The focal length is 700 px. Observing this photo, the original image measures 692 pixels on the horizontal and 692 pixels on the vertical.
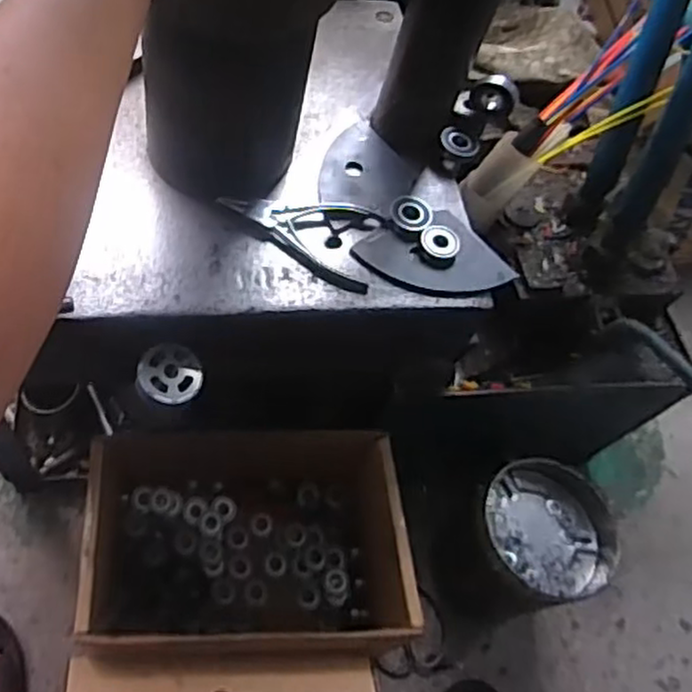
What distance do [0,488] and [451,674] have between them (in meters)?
0.572

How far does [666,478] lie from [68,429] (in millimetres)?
805

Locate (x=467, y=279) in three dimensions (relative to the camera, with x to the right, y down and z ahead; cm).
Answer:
(9.0, -5.7, 58.3)

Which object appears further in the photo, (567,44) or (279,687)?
(567,44)

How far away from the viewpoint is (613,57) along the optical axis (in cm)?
64.1

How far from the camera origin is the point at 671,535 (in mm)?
1034

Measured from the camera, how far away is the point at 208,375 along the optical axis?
902 mm

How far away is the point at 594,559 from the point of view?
0.811m

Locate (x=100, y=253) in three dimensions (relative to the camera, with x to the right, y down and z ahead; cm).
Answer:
(-19.9, -7.4, 53.8)

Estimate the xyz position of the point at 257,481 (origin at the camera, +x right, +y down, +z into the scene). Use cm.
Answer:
(-11.7, 16.2, 90.9)

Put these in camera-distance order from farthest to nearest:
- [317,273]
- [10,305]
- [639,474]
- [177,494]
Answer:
[639,474] → [177,494] → [317,273] → [10,305]

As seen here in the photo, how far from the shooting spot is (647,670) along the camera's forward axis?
97.2 centimetres

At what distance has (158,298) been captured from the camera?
0.535 m

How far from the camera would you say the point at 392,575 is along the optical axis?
2.449 feet

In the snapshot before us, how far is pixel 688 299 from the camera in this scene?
123.6 cm

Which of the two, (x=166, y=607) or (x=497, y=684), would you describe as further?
(x=497, y=684)

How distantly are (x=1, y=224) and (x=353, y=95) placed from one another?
0.520 metres

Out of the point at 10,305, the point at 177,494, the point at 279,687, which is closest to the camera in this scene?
the point at 10,305

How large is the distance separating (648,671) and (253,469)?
0.501 meters

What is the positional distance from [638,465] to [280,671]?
60.3cm

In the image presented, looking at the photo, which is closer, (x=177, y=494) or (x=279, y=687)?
(x=279, y=687)

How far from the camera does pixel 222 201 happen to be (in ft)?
1.888

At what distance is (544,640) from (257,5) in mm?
818
